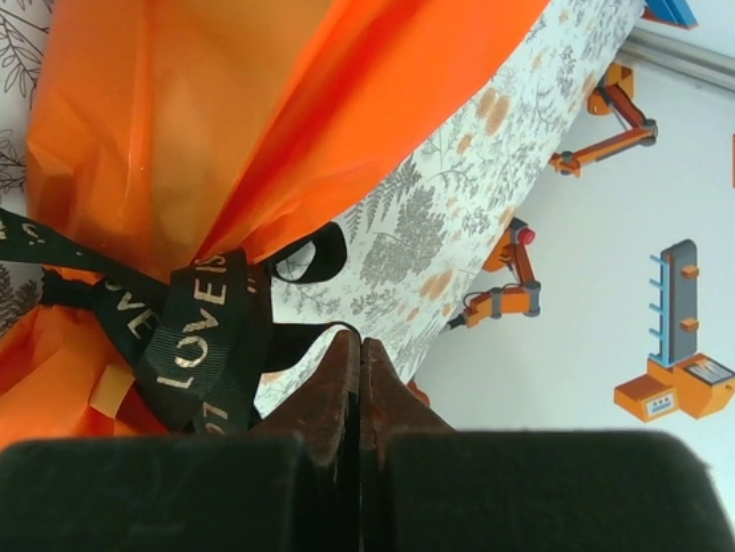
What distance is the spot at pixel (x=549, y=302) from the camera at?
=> 775 millimetres
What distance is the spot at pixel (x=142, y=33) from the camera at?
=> 140 millimetres
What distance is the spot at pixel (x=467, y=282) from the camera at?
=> 734 millimetres
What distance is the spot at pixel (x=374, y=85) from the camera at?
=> 212 millimetres
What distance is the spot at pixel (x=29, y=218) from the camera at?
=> 183 millimetres
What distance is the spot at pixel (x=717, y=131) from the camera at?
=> 720 millimetres
